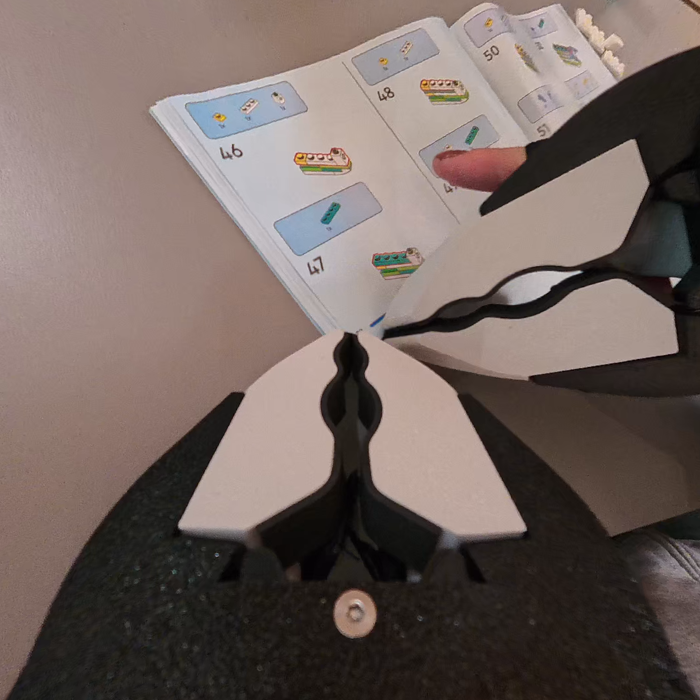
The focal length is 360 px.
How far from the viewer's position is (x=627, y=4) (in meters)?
0.404

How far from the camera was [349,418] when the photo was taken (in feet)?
0.457

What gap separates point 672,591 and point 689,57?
0.330 m

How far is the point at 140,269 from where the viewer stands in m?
0.125

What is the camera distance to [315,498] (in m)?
0.068

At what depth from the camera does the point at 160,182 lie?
137 mm

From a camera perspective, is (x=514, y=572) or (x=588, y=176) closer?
(x=514, y=572)

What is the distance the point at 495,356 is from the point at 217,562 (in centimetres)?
10.5

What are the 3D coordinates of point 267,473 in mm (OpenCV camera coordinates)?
(-17, 26, 73)

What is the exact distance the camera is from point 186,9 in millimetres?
165

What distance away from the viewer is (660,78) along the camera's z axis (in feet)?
0.300

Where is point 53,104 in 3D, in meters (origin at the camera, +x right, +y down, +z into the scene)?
(-0.103, -0.085, 0.130)

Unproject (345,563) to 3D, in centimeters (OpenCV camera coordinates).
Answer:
(-0.2, 7.5, 12.3)

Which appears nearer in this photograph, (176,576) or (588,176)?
(176,576)

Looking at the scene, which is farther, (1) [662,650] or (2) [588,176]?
(2) [588,176]

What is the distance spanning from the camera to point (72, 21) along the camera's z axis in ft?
0.465

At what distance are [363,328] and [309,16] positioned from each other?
0.172m

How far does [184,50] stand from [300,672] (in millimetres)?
211

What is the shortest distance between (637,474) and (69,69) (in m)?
0.317

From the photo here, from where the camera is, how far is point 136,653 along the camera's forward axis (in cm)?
4.4

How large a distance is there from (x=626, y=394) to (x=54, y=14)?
0.243m
